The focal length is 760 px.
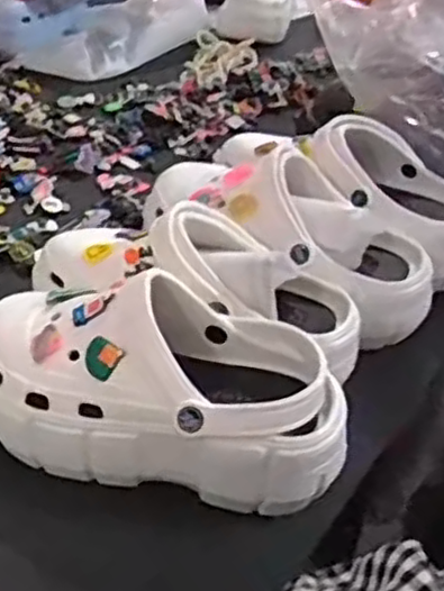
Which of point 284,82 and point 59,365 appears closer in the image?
point 59,365

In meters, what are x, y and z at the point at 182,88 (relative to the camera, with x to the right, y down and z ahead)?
(-0.056, -0.279, 1.034)

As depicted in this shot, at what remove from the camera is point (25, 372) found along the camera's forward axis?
18.70 inches

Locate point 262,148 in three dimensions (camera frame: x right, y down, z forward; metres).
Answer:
(0.036, -0.139, 0.735)

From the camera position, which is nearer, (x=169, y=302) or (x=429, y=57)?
(x=169, y=302)

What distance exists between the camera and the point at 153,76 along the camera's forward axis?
1111 millimetres

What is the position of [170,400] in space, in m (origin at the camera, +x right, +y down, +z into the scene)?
(-0.032, 0.063, 0.454)

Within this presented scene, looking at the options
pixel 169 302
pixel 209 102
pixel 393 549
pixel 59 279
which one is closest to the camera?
pixel 393 549

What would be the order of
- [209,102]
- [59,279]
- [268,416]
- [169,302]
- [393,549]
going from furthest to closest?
[209,102], [59,279], [169,302], [268,416], [393,549]

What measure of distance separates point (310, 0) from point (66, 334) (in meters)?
1.06

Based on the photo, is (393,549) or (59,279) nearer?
(393,549)

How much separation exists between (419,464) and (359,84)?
0.46 m

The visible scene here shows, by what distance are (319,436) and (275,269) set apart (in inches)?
5.12

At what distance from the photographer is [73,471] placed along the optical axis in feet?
1.59

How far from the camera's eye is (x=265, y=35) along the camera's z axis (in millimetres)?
1251

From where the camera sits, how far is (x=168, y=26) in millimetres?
1191

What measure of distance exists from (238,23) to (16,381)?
919 millimetres

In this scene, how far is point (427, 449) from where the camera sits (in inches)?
37.51

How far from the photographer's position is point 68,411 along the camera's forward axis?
464 millimetres

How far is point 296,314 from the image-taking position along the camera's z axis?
571 mm

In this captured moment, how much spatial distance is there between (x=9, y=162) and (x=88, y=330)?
438mm

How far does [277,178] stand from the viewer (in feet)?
2.04

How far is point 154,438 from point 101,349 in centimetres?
6.3
